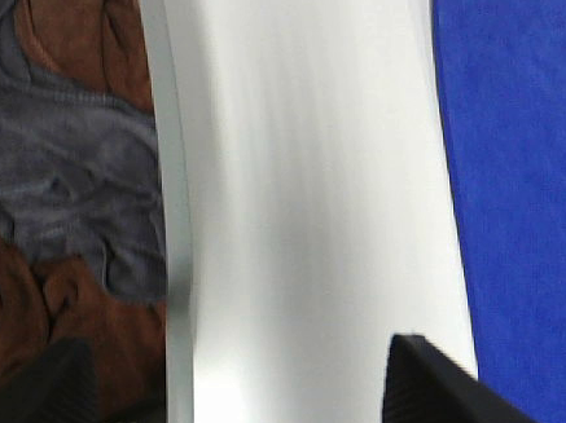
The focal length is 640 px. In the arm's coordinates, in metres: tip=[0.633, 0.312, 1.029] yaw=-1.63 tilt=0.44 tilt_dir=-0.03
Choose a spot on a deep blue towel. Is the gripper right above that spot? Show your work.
Deep blue towel: at (543, 16)
Spot straight below the gripper: (231, 299)
Error right in the picture ≈ 0.208 m
Error up in the picture ≈ 0.196 m
Picture right, in the arm's axes = (cos(yaw), sin(yaw)) = (cos(-1.63), sin(-1.63)) = (-0.059, -0.998)
Picture up, in the arm's axes = (-sin(yaw), cos(yaw)) = (0.998, -0.059)
Move = error right · picture right + error up · picture up = 0.208 · (-0.059, -0.998) + 0.196 · (0.998, -0.059) = (0.183, -0.219) m
Target = tip + move = (0.633, 0.312) + (0.183, -0.219) = (0.816, 0.093) m
Distance to move = √(0.183² + (-0.219)²) = 0.285 m
Lined up (within 0.02 m)? 0.285 ≥ 0.02, so no
